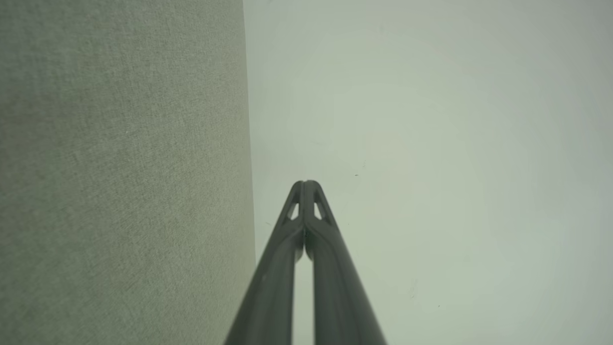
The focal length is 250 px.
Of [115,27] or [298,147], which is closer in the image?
[115,27]

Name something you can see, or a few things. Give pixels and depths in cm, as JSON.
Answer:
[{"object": "table", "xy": [449, 163], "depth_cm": 59.2}, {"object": "pale wall", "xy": [432, 140], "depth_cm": 57.6}]

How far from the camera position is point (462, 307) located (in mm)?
775

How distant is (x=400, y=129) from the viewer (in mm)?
579

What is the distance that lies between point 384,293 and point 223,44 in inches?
32.68

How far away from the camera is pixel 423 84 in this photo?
1.738 feet

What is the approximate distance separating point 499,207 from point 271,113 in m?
0.620

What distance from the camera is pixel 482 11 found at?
0.453 metres

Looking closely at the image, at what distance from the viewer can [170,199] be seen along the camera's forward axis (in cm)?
16.9

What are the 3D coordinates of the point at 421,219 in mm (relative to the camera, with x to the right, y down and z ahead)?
(308, 125, 664)

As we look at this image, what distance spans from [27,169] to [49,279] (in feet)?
0.167

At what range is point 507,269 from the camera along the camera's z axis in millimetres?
685

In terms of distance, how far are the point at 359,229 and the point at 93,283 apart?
2.131ft

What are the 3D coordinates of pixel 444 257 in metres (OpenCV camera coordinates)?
(0.392, 0.243, 0.705)

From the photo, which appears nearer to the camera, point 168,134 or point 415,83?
point 168,134

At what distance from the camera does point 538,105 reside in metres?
0.508

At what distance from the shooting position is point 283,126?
23.73 inches

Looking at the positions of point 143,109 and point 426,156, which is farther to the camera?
point 426,156
